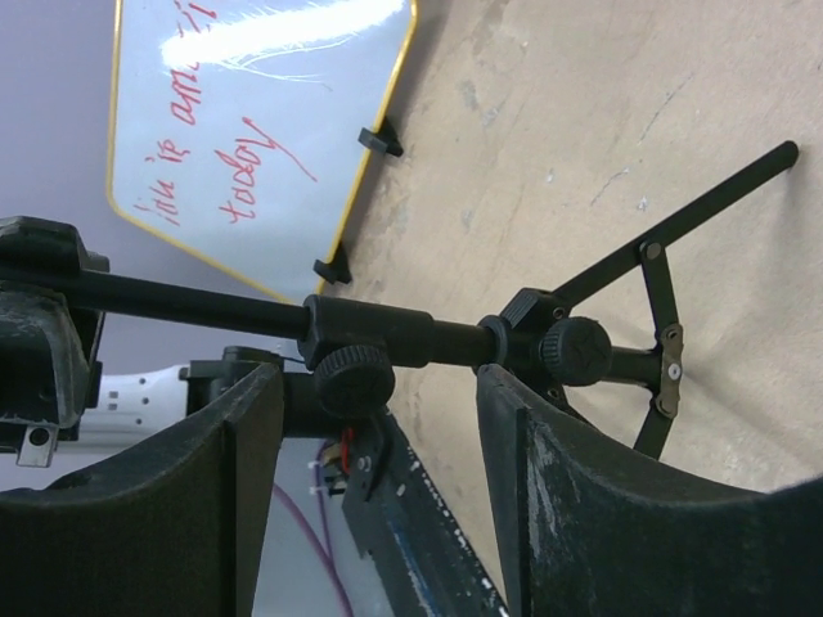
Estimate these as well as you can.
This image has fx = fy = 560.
| the tripod leg seen at (737, 187) L/R of the jaws | right |
| the tripod leg seen at (737, 187) axial distance ahead of gripper | 7.2 centimetres |
